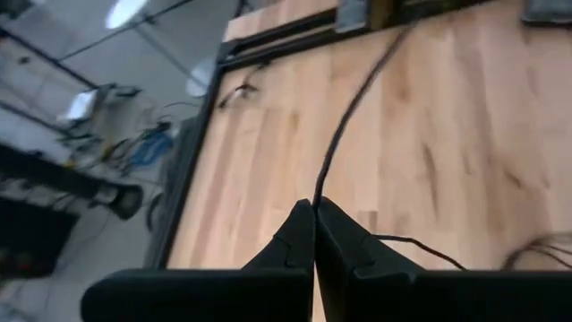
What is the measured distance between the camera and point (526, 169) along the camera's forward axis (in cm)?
31.0

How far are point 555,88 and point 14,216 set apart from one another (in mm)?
2666

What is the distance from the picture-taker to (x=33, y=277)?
2053 millimetres

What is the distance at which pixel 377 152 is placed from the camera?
0.40m

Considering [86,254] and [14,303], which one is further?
[14,303]

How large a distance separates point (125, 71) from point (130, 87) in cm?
34.3

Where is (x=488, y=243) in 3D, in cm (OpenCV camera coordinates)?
(21.3, 8.7, 30.0)

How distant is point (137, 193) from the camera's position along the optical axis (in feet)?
6.17

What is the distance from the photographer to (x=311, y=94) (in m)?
0.51

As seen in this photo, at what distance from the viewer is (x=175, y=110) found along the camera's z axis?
2.10 m

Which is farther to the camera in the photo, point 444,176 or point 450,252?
point 444,176

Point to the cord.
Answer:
(316, 198)

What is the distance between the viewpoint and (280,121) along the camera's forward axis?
517mm

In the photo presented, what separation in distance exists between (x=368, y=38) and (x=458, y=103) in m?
0.20

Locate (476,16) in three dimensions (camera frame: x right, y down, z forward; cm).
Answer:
(27.6, -20.9, 41.5)

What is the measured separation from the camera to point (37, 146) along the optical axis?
2.84 metres

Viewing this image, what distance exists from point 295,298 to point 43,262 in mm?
2786

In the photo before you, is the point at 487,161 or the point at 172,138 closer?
the point at 487,161
